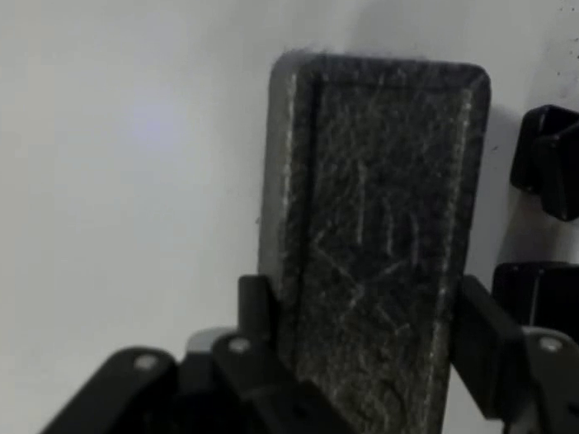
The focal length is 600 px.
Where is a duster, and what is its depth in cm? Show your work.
Location: (384, 194)
Edge pixels: (259, 240), (466, 256)
Apparent size = sqrt((466 - 259)**2 + (256 - 240)**2) = 208 px
Actual size ~ 5.5 cm
Depth = focal length * actual size / apparent size = 600 * 5.5 / 208 = 15.9 cm
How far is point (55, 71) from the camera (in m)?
0.170
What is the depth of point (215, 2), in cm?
18.2
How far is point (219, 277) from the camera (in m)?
0.195
